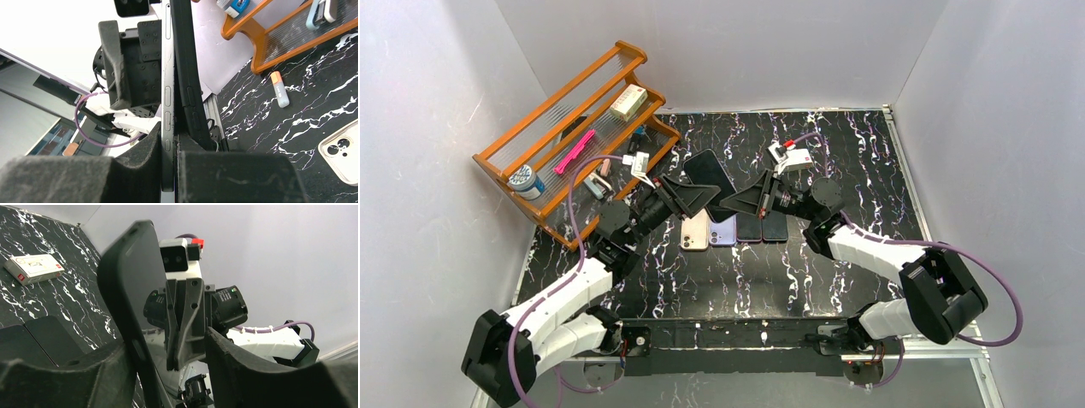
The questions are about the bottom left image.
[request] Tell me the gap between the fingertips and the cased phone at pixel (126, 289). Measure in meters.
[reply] 0.075 m
